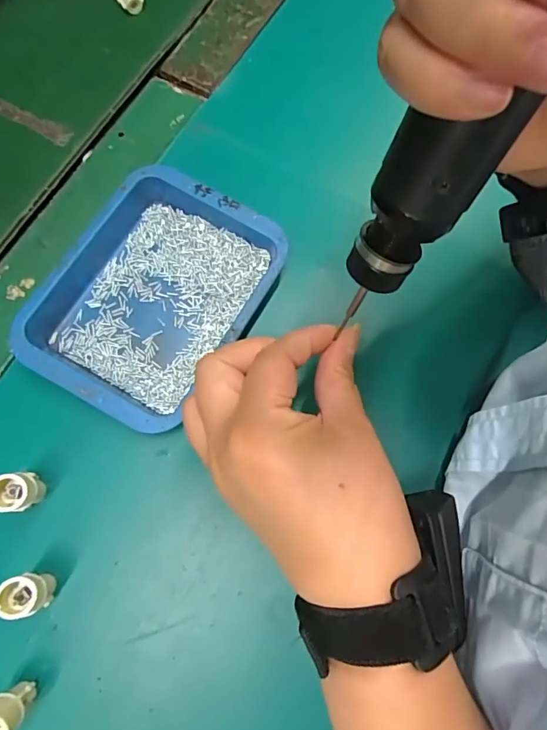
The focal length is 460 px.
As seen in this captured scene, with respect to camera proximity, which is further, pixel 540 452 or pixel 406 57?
pixel 540 452

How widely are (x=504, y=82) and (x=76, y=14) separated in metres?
0.407

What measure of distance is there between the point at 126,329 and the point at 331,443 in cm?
17.7

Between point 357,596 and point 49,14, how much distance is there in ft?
1.555

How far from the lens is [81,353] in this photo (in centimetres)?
29.7

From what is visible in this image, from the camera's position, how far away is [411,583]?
0.176 metres

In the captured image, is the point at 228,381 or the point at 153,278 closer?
the point at 228,381

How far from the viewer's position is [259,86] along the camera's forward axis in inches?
14.21

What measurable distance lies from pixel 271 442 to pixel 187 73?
0.328 metres

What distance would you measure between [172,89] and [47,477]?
301 mm

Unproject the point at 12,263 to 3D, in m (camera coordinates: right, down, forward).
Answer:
(-0.176, -0.069, 0.316)

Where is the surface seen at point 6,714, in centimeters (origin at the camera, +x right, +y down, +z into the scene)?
(-12.5, 16.4, 21.7)

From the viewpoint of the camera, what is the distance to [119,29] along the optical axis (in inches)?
15.39

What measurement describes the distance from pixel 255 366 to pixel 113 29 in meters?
0.362

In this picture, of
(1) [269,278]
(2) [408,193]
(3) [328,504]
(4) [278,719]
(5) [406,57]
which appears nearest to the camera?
(5) [406,57]

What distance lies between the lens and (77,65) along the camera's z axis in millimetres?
373

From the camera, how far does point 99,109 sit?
0.370 meters

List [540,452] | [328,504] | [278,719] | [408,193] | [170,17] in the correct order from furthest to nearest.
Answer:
[278,719] > [170,17] > [540,452] > [328,504] > [408,193]

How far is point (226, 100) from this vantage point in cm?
35.5

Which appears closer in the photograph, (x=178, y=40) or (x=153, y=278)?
(x=153, y=278)

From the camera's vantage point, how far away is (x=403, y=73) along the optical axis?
12.4 centimetres

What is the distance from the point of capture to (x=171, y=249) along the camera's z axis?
0.317 meters

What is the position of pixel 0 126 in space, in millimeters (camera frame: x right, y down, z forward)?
(-207, -181, 357)
